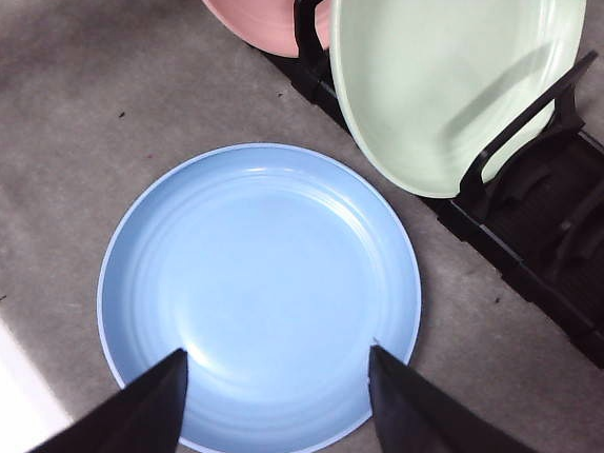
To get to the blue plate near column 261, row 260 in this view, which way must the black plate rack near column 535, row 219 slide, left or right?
left

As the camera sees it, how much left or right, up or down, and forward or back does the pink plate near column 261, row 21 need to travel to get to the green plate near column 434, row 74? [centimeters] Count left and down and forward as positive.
-11.1, +5.3, -4.1

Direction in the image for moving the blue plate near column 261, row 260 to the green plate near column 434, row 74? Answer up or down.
up

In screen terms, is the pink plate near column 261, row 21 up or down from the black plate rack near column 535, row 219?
up

